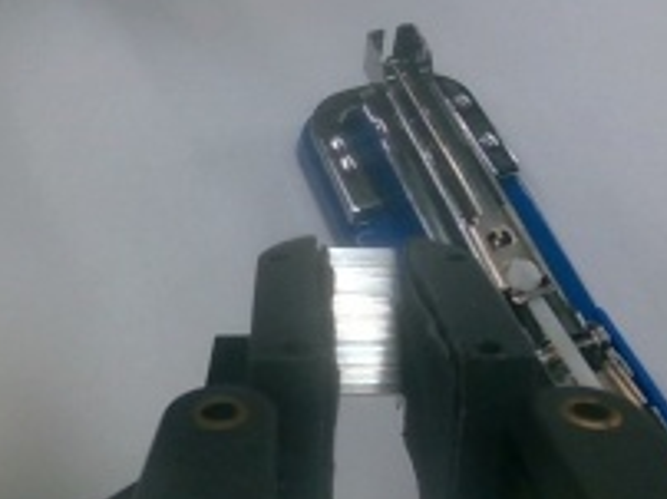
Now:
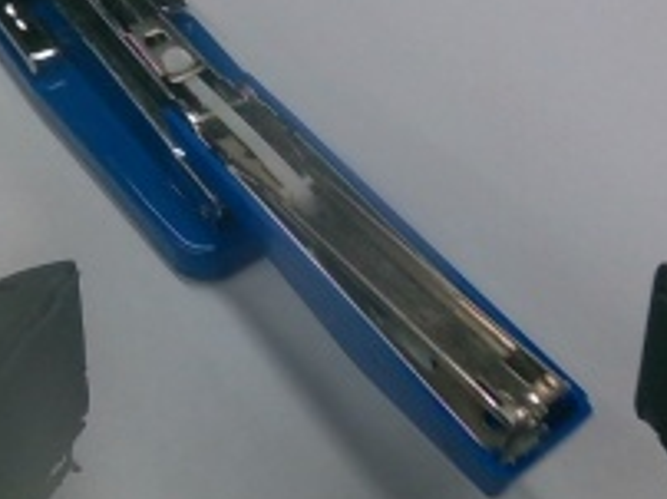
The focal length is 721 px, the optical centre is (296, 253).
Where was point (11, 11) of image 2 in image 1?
[336, 145]
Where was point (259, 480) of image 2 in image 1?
out of view
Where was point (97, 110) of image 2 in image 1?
hidden
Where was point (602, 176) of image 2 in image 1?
out of view
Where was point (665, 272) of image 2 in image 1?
on the gripper
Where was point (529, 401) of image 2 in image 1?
out of view
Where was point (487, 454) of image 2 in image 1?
out of view
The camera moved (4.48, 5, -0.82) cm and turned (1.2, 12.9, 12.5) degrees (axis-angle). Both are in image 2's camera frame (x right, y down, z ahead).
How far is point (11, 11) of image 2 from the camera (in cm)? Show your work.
Same point in image 1: (336, 145)
Lens distortion: small
Corrected for the turn = (336, 145) rotated by (-1.2, -12.9, -12.5) degrees = (151, 170)
Disparity in y = 170 - 11 = 159 px
Pixels from centre = 170 - 253 = -83 px
Depth = (focal length * move down - pixels from centre * move ahead) / disparity = (721 * 5 - (-83) * (-0.82)) / 159 = (3605 - 68.06) / 159 = 3536.94 / 159 = 22.2 cm
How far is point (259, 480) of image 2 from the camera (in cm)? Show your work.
Same point in image 1: out of view, so can't triangulate
Estimated depth ~ 15.2 cm
